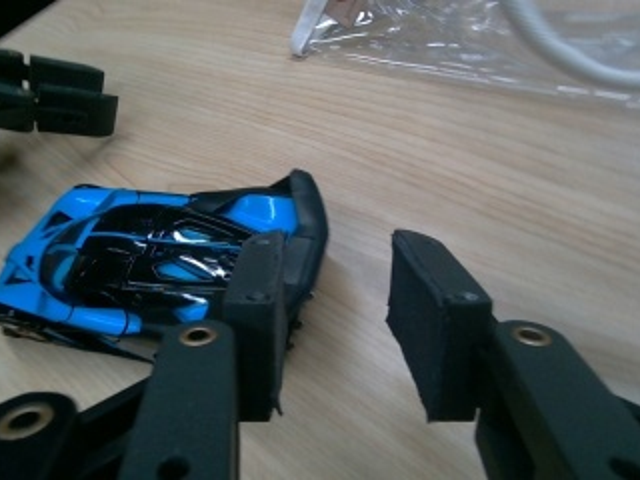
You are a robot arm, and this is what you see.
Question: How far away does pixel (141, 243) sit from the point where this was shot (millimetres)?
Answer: Approximately 157 mm.

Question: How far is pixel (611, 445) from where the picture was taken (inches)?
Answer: Somewhere near 1.9 in.

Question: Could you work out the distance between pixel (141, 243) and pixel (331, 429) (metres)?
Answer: Around 0.092 m.

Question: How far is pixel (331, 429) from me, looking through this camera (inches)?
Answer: Around 5.2 in.

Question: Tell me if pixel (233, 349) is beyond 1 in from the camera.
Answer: yes

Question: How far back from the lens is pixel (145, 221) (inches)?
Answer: About 6.4 in from the camera.

